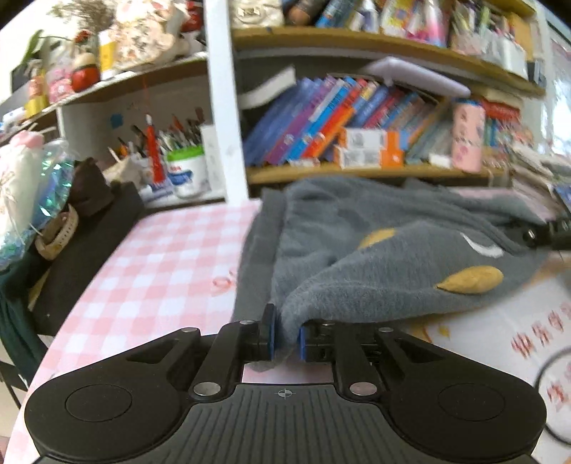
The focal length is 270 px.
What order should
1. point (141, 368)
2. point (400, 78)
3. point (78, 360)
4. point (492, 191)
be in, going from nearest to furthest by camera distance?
point (141, 368) → point (78, 360) → point (400, 78) → point (492, 191)

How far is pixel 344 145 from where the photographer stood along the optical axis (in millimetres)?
509

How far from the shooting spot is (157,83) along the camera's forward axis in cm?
57.3

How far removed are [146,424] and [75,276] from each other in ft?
1.158

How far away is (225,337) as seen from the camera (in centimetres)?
8.7

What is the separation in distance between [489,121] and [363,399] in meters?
0.928

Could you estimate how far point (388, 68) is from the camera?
16.04 inches

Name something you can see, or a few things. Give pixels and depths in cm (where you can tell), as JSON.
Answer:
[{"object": "black case", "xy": [89, 243], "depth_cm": 32.2}, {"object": "pink checked table", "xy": [161, 257], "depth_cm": 34.0}, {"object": "bookshelf", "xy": [357, 171]}, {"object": "grey fleece garment", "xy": [375, 257]}]

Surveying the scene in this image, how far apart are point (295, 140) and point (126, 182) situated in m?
0.378

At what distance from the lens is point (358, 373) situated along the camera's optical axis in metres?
0.065

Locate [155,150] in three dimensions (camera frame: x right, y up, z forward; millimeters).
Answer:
(-261, 191, 459)

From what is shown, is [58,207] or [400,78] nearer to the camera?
[58,207]

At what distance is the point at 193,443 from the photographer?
40 millimetres

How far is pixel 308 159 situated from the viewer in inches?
21.38

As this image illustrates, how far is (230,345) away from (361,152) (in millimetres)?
513

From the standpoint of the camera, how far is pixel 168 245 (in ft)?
1.215

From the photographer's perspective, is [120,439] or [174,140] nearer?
[120,439]

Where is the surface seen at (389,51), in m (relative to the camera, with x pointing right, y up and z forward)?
(0.238, 0.449, 0.457)
